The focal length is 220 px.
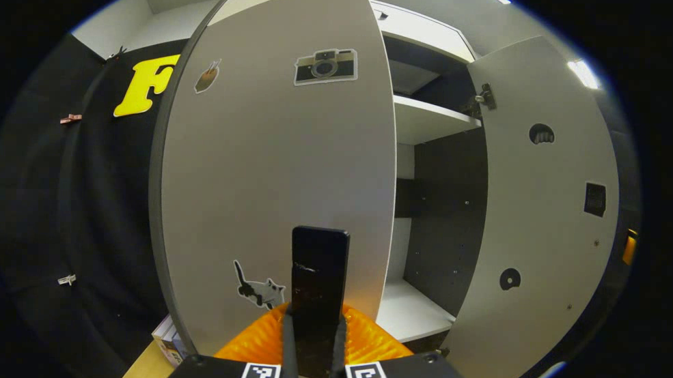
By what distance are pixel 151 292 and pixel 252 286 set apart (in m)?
0.641

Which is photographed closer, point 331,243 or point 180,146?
point 331,243

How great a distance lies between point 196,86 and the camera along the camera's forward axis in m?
0.152

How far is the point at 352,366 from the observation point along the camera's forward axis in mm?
57

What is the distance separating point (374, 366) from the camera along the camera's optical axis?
0.185ft

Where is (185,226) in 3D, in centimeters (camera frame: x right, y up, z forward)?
(-12.5, -3.3, 14.7)

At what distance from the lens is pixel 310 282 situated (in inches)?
4.19

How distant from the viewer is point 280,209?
15.2cm

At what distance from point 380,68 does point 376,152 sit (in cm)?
8.5

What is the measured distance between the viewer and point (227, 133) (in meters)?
0.151

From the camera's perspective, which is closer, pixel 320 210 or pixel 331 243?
pixel 331 243

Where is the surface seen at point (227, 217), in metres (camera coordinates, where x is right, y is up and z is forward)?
(-0.082, -0.024, 0.149)

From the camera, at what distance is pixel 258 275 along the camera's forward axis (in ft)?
0.492

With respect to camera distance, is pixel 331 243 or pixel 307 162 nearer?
pixel 331 243

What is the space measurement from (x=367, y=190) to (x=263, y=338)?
0.125 metres

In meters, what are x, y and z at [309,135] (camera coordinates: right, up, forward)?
(-0.019, 0.045, 0.156)

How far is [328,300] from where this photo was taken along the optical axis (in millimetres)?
104

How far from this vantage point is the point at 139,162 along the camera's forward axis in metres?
0.441

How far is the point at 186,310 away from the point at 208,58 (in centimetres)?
28.8

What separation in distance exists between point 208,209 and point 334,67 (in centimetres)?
16.8

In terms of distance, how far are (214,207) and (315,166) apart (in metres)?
0.085
